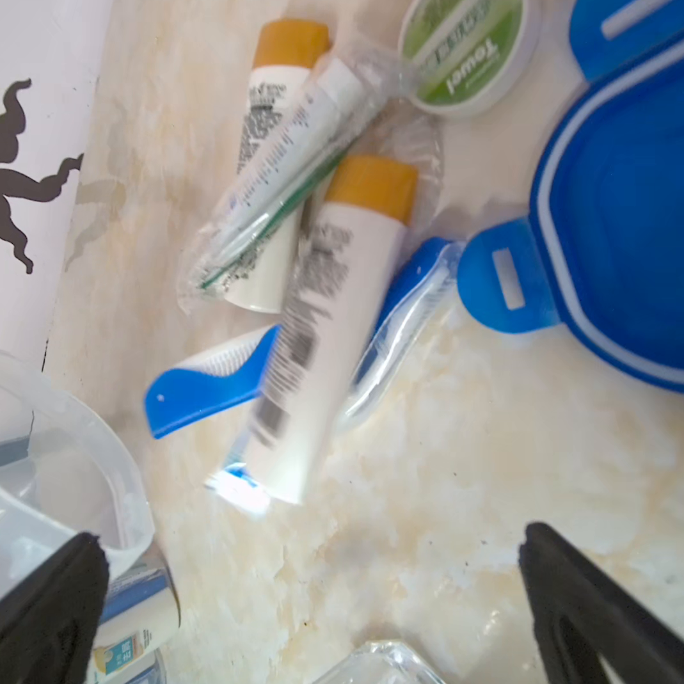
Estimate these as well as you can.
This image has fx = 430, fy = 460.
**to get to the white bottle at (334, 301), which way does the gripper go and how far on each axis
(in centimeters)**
right by 0.7, then up by 1.7, then forward by 8.7

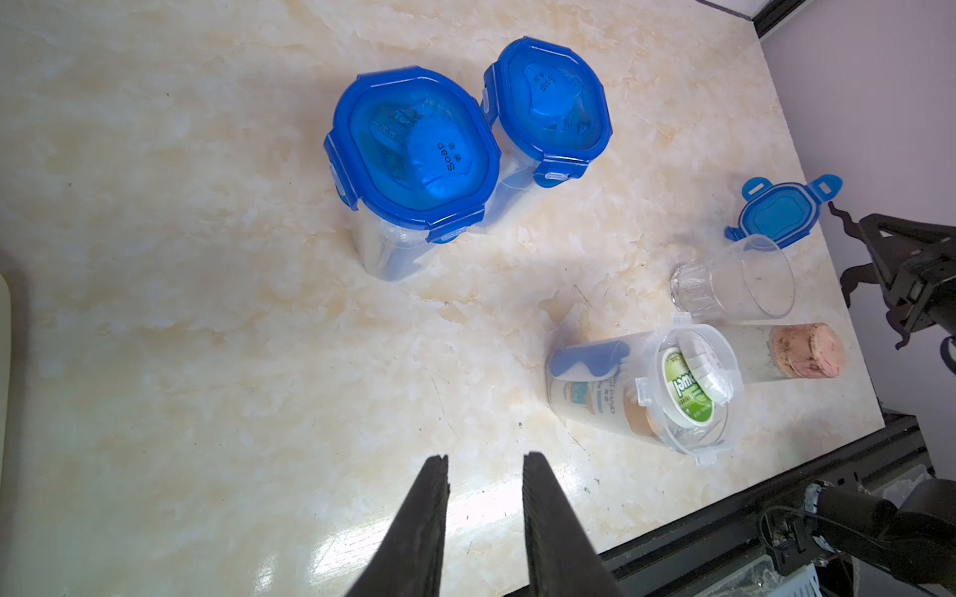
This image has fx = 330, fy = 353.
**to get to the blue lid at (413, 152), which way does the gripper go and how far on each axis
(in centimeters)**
left by 3.4, then up by 6.9, then forward by 11.4

